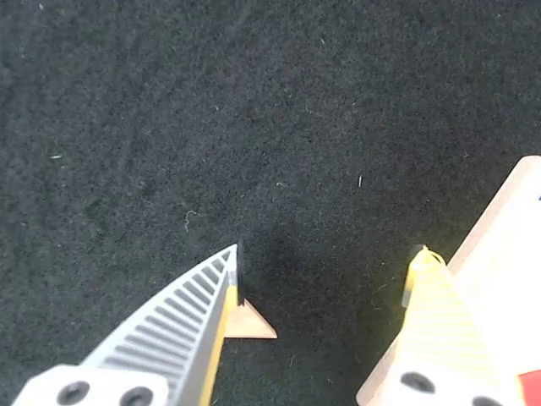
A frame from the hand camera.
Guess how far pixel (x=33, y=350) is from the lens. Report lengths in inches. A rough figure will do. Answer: I'd say 6 in.
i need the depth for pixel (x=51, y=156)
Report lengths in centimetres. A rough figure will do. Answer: Approximately 14 cm.
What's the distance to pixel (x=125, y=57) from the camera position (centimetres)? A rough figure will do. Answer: It's about 14 cm away.
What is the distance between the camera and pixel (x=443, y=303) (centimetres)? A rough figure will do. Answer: Roughly 10 cm.
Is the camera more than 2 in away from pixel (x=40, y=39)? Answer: Yes
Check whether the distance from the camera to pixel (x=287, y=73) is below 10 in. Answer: Yes
